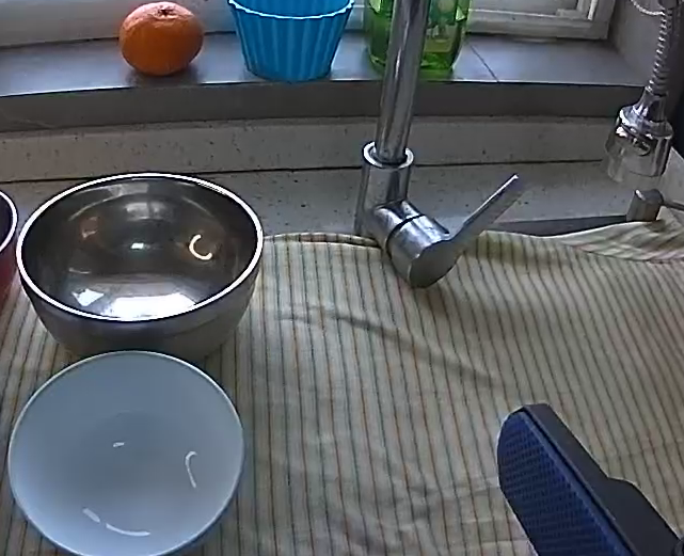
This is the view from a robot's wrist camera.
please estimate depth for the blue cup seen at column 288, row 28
0.51 meters
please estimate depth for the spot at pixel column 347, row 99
0.58 meters
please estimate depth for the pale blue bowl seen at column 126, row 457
0.31 meters
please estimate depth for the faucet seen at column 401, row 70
0.40 meters
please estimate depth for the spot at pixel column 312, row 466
0.35 meters
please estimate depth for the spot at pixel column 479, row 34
0.68 meters
